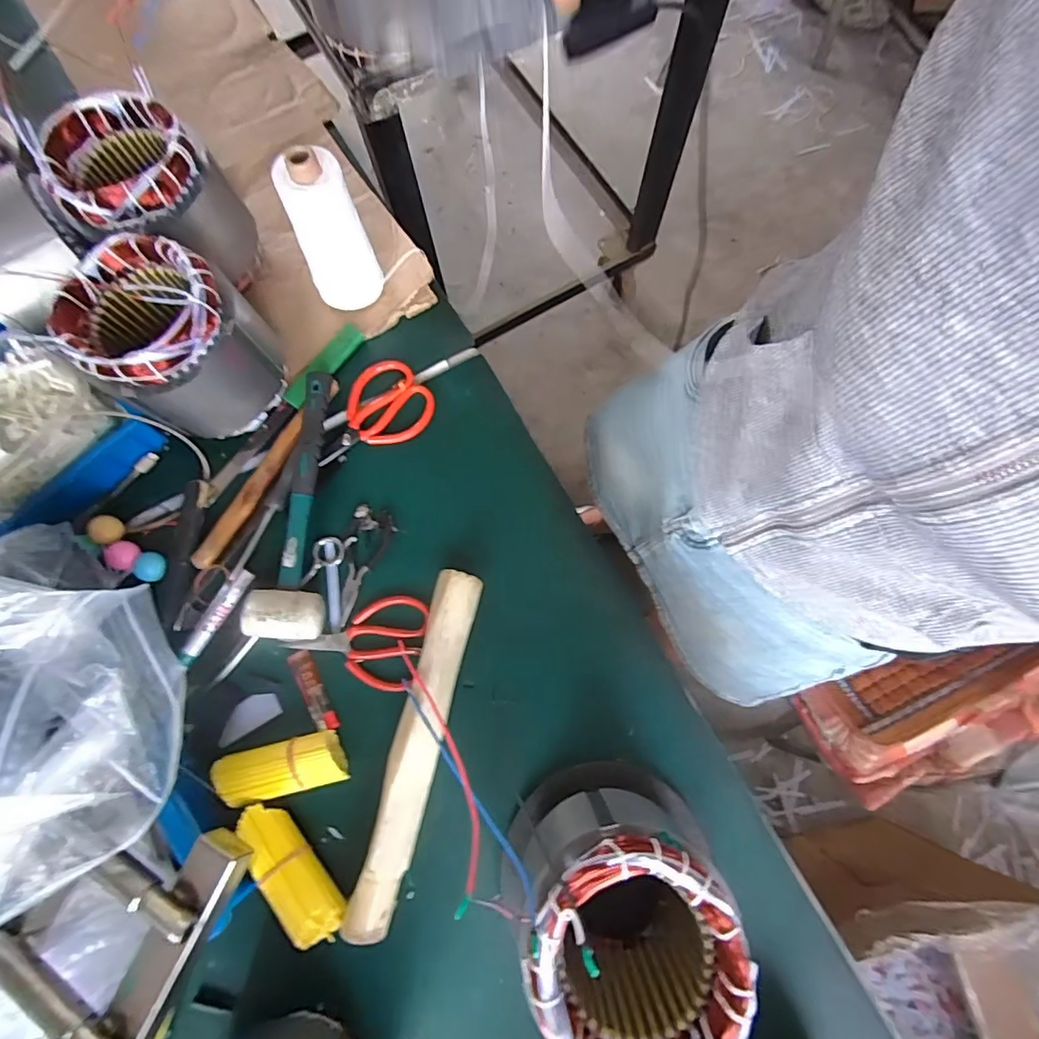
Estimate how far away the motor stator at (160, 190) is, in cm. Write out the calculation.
Endpoints: (35, 159), (257, 228)
Actual span: about 25.8 cm
Apparent span = sqrt((257 - 35)^2 + (228 - 159)^2) = 232 px
Focal length: about 520 px
Distance = focal length * actual span / apparent span = 520 * 25.8 / 232 = 57.8 cm
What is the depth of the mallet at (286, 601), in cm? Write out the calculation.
Endpoints: (311, 376), (300, 643)
Actual span: about 28.6 cm
Apparent span = sqrt((311 - 300)^2 + (643 - 376)^2) = 267 px
Distance = focal length * actual span / apparent span = 520 * 28.6 / 267 = 55.7 cm
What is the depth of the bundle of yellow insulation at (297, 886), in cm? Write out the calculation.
Endpoints: (248, 806), (331, 940)
Actual span: about 14.8 cm
Apparent span = sqrt((331 - 248)^2 + (940 - 806)^2) = 158 px
Distance = focal length * actual span / apparent span = 520 * 14.8 / 158 = 48.7 cm
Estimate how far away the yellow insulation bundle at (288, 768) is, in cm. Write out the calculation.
Endpoints: (213, 787), (344, 753)
Actual span: about 13.2 cm
Apparent span = sqrt((344 - 213)^2 + (787 - 753)^2) = 135 px
Distance = focal length * actual span / apparent span = 520 * 13.2 / 135 = 50.8 cm
